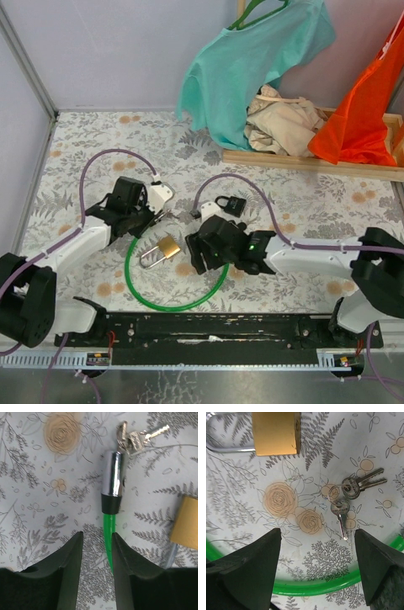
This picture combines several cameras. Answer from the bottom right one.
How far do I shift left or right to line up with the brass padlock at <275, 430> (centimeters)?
Around 4.1 cm left.
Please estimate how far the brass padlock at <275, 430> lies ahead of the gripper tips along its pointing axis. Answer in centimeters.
About 8.9 cm along the axis.
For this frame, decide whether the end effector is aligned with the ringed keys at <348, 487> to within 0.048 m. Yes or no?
Yes.
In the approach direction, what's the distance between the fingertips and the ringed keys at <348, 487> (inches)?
2.1 in.
